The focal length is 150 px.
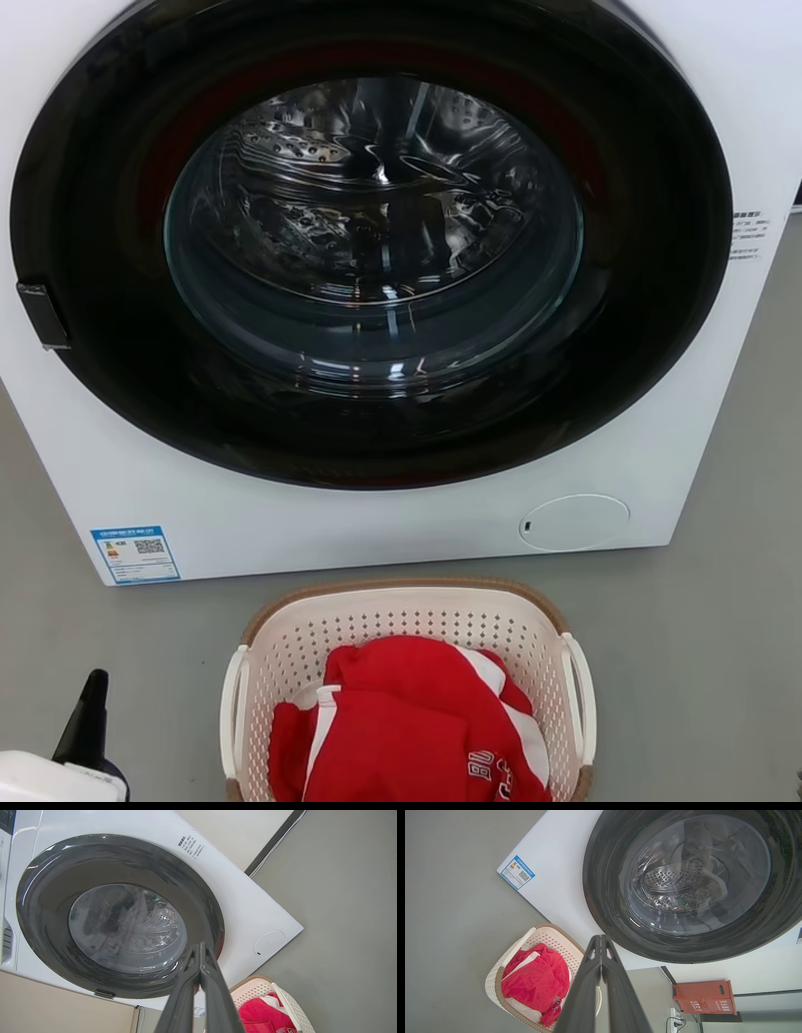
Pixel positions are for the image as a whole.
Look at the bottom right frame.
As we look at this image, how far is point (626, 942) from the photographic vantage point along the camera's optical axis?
1.573 feet

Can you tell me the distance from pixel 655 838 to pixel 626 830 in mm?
66

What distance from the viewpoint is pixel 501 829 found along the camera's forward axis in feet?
1.760

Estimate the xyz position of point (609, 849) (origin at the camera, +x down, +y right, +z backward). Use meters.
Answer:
(-0.140, 0.015, -0.315)

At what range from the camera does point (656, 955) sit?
1.544ft

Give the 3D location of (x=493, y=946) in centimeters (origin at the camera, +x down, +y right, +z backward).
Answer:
(8.4, -30.0, -40.6)

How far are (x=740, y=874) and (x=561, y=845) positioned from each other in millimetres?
405

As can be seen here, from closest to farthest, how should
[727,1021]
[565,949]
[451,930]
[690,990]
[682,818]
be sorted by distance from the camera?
[682,818]
[451,930]
[565,949]
[690,990]
[727,1021]

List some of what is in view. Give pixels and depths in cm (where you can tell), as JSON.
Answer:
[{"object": "orange box", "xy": [704, 997], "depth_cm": 120.5}, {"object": "laundry basket", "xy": [507, 965]}]

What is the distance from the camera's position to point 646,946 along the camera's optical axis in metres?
0.465

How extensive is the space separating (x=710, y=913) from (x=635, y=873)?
235mm

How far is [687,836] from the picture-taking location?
30.0 centimetres

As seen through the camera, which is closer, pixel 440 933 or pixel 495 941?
pixel 440 933

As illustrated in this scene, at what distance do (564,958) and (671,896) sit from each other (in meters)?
0.390

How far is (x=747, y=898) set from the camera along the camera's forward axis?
33.4 cm

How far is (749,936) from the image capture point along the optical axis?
35.6 centimetres

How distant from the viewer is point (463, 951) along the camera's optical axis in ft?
1.146

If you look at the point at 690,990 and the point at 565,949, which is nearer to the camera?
the point at 565,949
